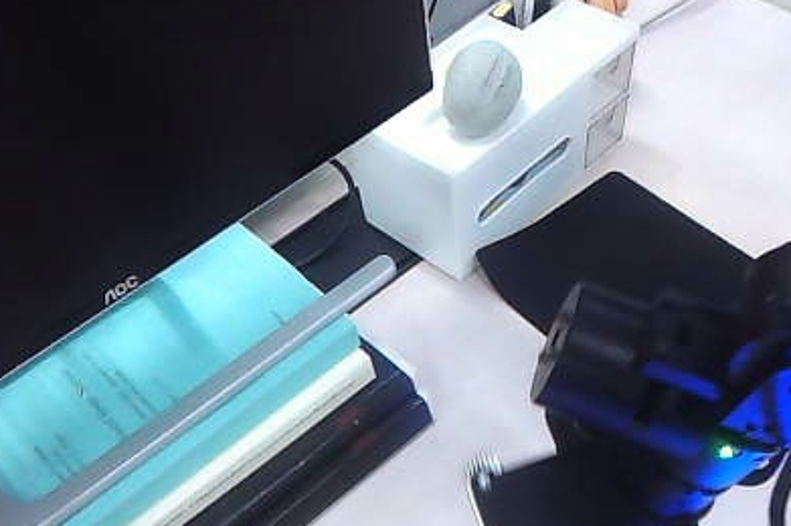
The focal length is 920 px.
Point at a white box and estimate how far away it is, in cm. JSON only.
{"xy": [446, 193], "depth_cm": 70.3}
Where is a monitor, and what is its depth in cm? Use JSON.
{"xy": [33, 73], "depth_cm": 44.3}
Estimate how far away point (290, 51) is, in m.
0.544
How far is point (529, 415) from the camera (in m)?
0.697
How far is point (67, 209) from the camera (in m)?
0.499
